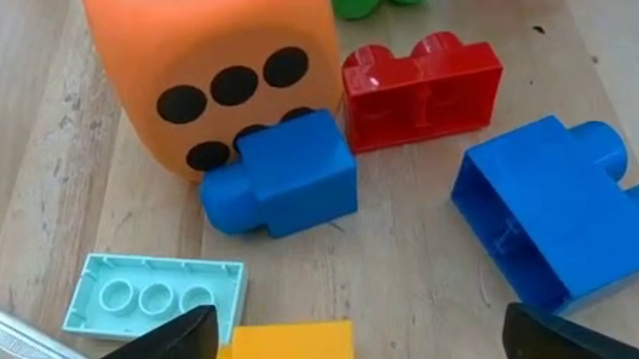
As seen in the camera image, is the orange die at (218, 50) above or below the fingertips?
The orange die at (218, 50) appears above the fingertips in the camera image.
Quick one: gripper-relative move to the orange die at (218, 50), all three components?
That's 41 mm to the left, 62 mm up and 62 mm forward.
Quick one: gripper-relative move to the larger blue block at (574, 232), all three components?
That's 73 mm to the right, 7 mm up and 44 mm forward.
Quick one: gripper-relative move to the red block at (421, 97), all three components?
That's 33 mm to the right, 45 mm up and 101 mm forward.
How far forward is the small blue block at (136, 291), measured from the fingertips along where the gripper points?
Roughly 62 mm ahead of the tips.
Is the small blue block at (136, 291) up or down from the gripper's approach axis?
For pointing at the small blue block at (136, 291), the required vertical shift in the gripper's own frame is down.
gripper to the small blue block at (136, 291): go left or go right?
Left, no doubt.
